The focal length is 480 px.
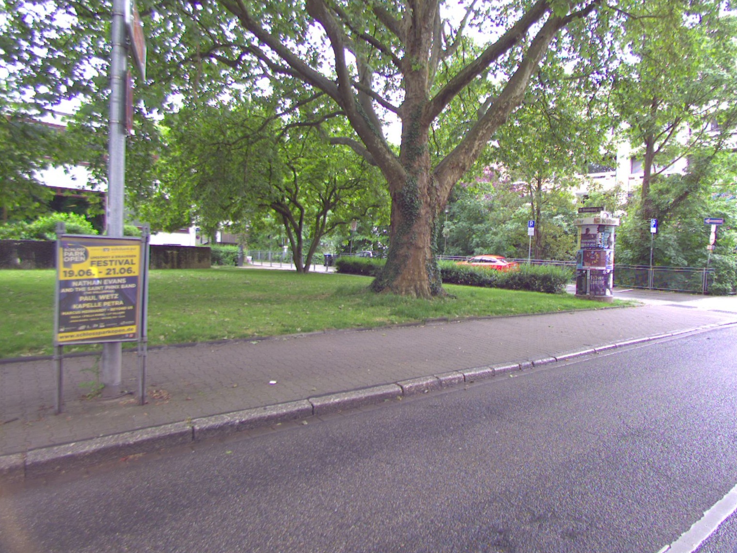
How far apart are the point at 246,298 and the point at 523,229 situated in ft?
81.0

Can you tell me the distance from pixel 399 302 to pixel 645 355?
17.0ft

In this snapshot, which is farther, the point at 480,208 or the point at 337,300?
the point at 480,208

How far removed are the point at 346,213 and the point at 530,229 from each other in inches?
455

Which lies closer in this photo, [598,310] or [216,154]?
[598,310]

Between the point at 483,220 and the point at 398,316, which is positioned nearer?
the point at 398,316

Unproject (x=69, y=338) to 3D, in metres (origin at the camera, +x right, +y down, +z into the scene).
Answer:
(-2.62, 0.52, 4.42)

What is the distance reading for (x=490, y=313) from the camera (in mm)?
11231

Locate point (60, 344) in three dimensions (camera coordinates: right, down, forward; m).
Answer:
(-2.65, 0.56, 4.35)

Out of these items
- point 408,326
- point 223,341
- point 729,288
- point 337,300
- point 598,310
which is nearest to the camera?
point 223,341

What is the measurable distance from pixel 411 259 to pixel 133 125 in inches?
317

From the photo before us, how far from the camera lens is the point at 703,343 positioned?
9.12 metres

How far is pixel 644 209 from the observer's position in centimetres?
2468

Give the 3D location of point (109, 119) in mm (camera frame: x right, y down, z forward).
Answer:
(-2447, -1432, 4714)

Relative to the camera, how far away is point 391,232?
41.1ft

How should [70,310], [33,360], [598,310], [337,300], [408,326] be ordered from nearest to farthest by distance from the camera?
[70,310] < [33,360] < [408,326] < [337,300] < [598,310]

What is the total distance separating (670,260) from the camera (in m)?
24.7

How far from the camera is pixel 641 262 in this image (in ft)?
80.2

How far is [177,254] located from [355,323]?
20.2 metres

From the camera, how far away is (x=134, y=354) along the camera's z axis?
6.53 metres

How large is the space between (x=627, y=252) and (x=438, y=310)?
17.6 meters

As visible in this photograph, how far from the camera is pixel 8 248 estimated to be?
21587 millimetres

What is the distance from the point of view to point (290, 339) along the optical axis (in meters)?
7.89
